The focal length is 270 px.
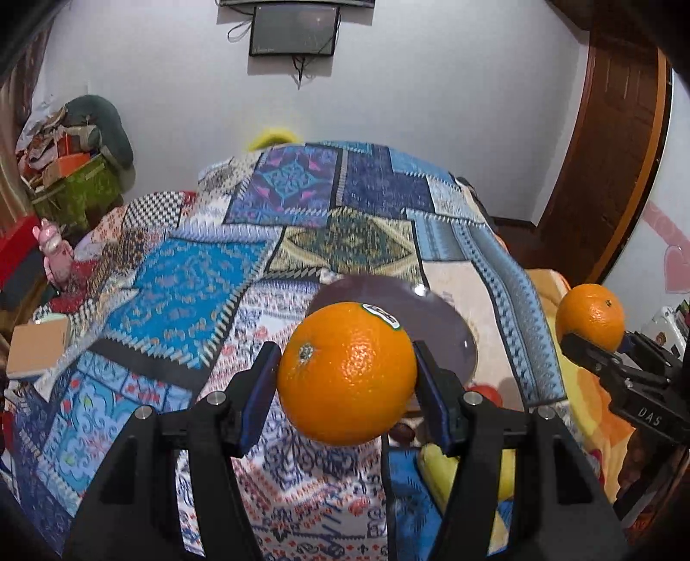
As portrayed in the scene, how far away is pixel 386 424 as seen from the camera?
0.296 feet

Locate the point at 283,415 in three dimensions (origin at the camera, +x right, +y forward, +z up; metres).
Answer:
(-0.053, 0.200, -0.116)

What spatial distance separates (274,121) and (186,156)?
0.518 metres

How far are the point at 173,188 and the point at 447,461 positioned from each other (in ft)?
5.389

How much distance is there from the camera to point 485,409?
0.067 metres

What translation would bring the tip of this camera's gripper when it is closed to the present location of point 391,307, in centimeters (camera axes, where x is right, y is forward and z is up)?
(5.6, 19.0, 0.0)

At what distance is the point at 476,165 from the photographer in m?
1.511

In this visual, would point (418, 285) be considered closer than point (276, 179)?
Yes

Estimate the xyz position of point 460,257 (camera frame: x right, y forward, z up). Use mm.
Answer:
(200, 434, 36)

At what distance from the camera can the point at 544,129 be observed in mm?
1327

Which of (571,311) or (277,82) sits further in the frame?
(277,82)

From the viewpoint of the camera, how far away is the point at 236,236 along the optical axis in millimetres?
435

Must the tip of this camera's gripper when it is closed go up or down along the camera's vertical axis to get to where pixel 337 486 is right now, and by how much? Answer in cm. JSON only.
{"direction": "down", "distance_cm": 11.9}

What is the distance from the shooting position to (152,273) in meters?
0.367

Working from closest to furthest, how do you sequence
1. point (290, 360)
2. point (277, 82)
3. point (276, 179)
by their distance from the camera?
point (290, 360) → point (276, 179) → point (277, 82)

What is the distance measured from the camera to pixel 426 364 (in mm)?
98

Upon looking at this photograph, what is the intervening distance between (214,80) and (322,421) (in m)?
1.452

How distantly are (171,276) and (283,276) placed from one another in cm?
18.2

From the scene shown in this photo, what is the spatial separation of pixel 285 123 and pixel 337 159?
83.3cm

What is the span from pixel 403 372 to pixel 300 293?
0.231 m

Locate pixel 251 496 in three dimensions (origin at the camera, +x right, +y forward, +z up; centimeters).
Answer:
(-6.8, 13.3, -15.6)

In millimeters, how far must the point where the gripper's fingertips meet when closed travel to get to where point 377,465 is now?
124

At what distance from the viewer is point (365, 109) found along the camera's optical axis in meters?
1.186

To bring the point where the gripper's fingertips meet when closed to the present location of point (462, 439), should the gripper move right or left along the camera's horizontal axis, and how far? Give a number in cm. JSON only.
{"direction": "right", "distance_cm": 3.4}

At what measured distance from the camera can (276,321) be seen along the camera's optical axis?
0.929ft

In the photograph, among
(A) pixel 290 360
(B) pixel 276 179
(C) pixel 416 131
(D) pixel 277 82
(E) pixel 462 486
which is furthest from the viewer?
(C) pixel 416 131
